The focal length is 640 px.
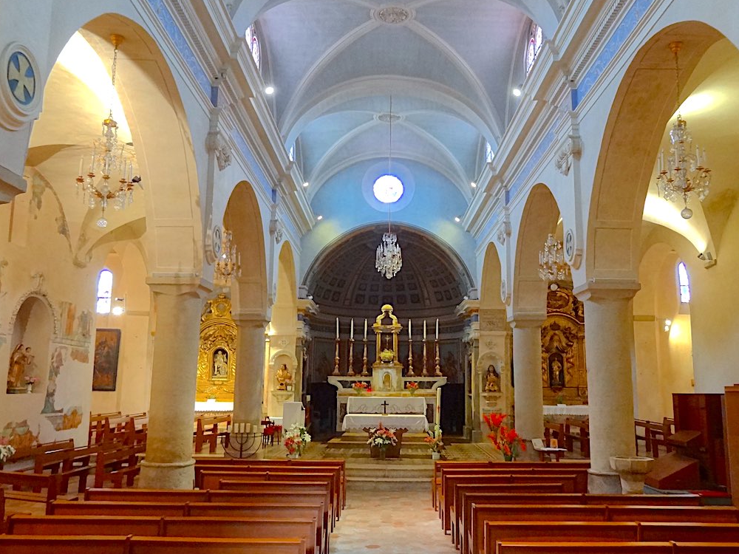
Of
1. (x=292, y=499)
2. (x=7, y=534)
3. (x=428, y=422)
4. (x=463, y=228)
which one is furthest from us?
(x=463, y=228)

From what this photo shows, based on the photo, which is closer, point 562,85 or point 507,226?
point 562,85

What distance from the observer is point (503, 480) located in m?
8.60

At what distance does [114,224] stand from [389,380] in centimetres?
1011

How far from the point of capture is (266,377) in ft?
74.7

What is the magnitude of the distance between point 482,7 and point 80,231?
11.1 meters

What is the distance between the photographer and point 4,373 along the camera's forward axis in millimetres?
13461

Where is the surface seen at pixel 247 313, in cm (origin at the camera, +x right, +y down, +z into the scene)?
(-297, 90, 1587)

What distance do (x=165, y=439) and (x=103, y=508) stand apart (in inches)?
132

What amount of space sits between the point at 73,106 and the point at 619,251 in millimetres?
9749

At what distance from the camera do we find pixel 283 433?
63.8 ft

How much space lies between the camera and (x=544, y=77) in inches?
445

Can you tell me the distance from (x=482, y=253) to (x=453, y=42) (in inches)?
320

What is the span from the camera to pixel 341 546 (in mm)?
8454

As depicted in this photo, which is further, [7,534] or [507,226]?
[507,226]

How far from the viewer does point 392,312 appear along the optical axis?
962 inches

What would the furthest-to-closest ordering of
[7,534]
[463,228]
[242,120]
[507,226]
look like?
[463,228], [507,226], [242,120], [7,534]

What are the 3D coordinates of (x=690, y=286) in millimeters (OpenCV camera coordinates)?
(8428, 243, 16481)

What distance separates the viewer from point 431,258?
26504 mm

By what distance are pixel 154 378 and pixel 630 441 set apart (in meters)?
7.21

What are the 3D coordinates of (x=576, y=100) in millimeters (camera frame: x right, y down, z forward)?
(3445, -2937, 10535)

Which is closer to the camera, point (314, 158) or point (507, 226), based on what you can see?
point (507, 226)

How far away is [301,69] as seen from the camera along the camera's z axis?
53.2 feet
